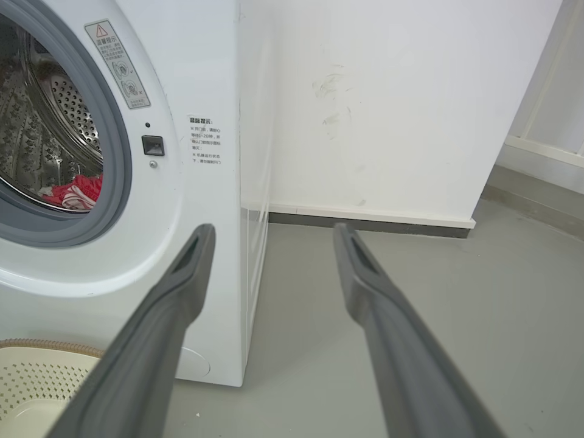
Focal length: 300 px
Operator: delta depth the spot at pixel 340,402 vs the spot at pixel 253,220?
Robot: Approx. 7.8 cm.
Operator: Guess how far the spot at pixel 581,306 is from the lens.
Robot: Approx. 84.0 cm.
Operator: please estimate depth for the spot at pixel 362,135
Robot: Approx. 89.6 cm.
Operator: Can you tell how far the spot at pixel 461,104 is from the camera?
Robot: Approx. 84.1 cm.
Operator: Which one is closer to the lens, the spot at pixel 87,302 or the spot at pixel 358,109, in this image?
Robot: The spot at pixel 87,302.
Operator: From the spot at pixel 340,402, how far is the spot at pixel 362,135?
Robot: Approx. 68.4 cm.
